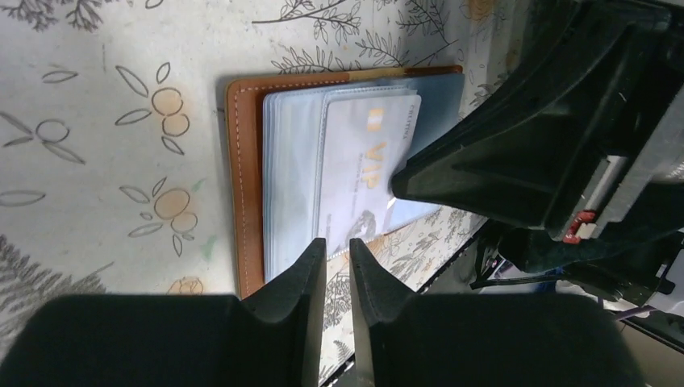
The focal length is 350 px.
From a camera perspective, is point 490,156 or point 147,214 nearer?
point 147,214

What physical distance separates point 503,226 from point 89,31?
1.300ft

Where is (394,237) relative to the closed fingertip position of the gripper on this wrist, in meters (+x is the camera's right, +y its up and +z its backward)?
(0.038, -0.010, -0.100)

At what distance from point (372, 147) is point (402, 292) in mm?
97

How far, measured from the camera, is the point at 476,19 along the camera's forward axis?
215mm

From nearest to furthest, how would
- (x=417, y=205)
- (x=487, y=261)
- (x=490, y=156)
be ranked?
(x=490, y=156), (x=417, y=205), (x=487, y=261)

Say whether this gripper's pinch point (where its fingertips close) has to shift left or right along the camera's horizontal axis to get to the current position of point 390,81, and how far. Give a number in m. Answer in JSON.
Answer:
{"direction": "right", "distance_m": 0.026}

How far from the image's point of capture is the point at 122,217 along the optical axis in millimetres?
116

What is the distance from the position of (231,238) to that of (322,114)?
0.218 ft

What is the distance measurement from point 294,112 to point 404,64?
0.081 metres

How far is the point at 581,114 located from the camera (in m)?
0.146

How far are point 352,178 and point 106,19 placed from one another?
113mm

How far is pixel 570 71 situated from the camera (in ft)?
0.452

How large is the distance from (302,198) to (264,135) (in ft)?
0.124

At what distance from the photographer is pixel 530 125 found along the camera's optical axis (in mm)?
159

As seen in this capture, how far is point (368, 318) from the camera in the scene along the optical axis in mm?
65

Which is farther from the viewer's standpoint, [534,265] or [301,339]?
[534,265]

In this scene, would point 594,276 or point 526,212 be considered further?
point 594,276

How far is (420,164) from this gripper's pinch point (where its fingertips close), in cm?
6.4

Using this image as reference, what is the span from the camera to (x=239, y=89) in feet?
0.401

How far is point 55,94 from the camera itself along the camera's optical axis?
0.303 ft

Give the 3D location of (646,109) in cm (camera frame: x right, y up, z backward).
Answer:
(12.1, 3.5, -13.7)

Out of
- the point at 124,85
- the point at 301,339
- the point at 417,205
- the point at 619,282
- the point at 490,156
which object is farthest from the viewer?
the point at 619,282

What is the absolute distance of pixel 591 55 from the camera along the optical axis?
13.1cm

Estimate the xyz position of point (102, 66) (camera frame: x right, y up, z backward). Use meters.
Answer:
(-0.068, 0.037, -0.097)

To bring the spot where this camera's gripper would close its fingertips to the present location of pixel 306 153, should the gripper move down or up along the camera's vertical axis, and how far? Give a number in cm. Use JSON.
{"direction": "up", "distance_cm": 3.7}

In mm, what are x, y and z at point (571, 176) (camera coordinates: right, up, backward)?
(105, 9, -158)
